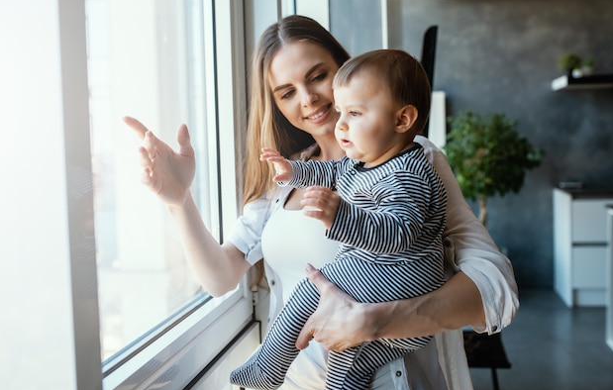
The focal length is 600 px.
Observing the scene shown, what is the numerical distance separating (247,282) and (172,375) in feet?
2.03

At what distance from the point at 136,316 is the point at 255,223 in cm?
36

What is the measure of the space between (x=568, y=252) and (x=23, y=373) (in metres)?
5.54

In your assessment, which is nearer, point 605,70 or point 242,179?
point 242,179

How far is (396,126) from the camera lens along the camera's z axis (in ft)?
3.63

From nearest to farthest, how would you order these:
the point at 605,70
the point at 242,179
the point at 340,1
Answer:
the point at 242,179 < the point at 340,1 < the point at 605,70

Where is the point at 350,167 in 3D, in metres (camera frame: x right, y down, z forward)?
(0.09, -0.06, 1.22)

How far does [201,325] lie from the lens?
1.40 meters

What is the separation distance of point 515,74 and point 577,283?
2.16 meters

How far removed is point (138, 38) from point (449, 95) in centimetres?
506

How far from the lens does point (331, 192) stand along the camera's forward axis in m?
0.94

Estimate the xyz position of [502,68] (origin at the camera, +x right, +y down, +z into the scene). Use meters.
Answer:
(2.00, -1.29, 6.09)

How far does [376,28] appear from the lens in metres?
2.92

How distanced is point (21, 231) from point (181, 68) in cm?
95

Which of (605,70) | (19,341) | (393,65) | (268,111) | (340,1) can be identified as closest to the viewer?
(19,341)

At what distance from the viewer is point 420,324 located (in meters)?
1.11

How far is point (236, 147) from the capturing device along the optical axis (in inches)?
67.1

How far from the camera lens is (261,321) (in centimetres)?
183

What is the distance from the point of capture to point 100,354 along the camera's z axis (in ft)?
2.93

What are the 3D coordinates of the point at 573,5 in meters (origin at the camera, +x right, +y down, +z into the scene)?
(2.66, -1.89, 5.94)

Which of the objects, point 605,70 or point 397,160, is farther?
point 605,70

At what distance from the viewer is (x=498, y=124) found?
529cm

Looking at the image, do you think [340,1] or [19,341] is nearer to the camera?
[19,341]
